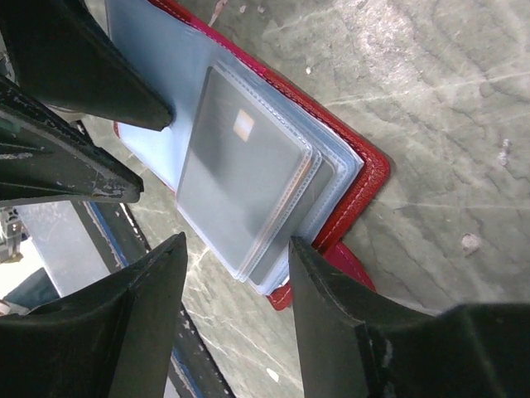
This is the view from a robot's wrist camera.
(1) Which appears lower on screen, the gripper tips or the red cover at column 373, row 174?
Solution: The gripper tips
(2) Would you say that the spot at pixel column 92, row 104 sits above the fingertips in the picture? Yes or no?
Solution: Yes
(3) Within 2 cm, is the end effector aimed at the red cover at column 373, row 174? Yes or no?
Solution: No
